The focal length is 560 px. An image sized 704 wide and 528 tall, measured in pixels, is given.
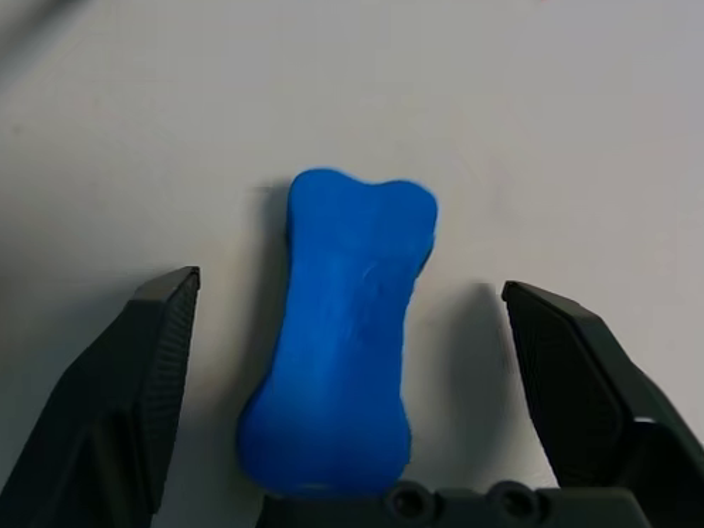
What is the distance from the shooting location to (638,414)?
0.085m

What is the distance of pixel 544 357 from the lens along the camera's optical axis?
0.114 metres

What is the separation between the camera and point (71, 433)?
7.2 cm

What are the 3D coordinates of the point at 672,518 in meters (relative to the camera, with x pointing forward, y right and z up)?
(0.082, 0.048, -0.038)

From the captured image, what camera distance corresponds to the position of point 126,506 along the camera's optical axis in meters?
0.085

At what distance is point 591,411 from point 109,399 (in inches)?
3.04

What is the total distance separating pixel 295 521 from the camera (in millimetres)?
61

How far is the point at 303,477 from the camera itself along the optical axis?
0.378ft

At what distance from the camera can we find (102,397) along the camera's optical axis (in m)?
0.077

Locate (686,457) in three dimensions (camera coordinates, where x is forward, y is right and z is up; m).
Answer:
(0.080, 0.048, -0.028)

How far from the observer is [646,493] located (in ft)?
0.287

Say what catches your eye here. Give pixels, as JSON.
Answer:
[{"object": "bone", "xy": [342, 330]}]
